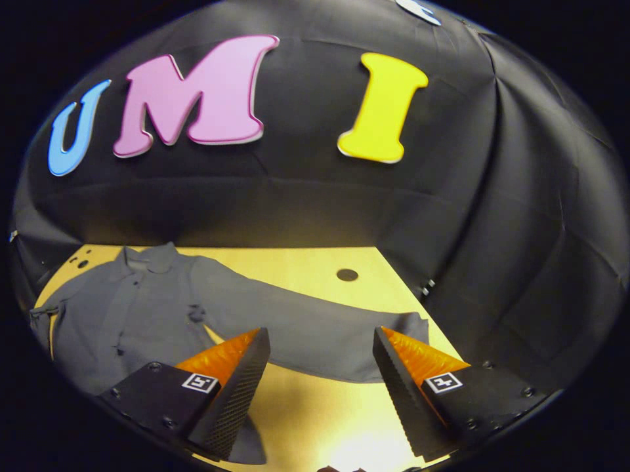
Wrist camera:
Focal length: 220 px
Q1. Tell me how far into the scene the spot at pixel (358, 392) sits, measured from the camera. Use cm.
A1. Approximately 22.0 centimetres

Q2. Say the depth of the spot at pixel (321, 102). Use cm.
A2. Approximately 33.9 centimetres

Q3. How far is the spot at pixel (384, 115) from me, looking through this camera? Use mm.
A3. Approximately 368 millimetres

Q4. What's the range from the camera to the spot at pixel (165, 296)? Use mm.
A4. Approximately 341 millimetres

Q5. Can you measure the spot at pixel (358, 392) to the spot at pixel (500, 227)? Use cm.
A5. Approximately 59.7 centimetres

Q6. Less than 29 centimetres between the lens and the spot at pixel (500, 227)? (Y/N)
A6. N

